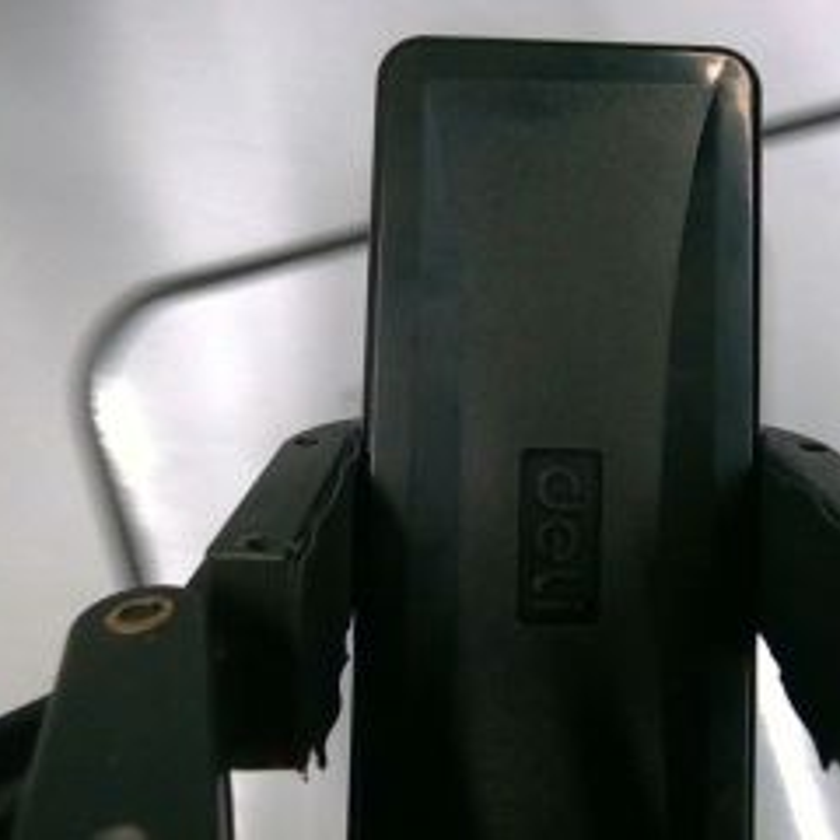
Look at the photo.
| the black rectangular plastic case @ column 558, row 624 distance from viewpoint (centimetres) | 7.8 |
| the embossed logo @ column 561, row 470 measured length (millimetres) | 18 |
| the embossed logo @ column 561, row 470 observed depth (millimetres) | 80 |
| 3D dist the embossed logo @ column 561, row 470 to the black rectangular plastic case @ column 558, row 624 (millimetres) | 16 |
